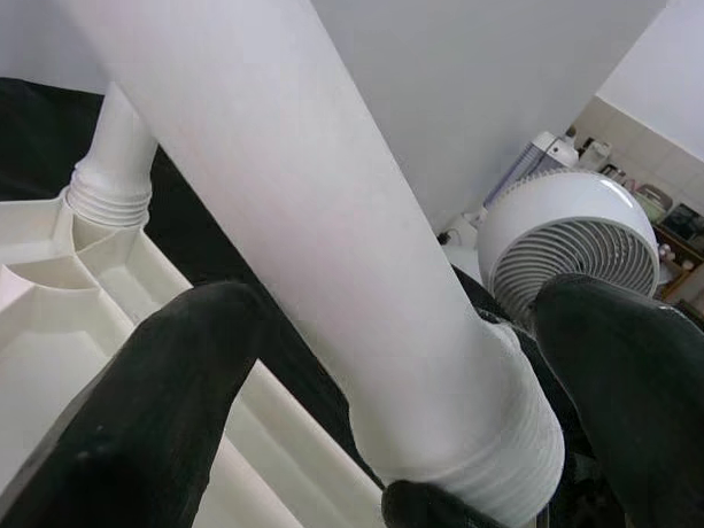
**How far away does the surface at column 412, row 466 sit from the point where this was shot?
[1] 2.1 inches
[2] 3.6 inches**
[2]

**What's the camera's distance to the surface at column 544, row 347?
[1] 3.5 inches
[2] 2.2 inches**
[1]

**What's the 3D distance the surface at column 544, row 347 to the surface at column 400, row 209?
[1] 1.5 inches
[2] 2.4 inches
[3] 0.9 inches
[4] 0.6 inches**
[1]

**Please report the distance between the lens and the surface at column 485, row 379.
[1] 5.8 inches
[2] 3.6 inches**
[2]

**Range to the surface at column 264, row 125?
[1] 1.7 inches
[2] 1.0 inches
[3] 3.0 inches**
[3]

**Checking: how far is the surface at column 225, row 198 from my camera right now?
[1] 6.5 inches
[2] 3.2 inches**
[2]

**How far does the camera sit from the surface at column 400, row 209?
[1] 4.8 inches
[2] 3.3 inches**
[2]

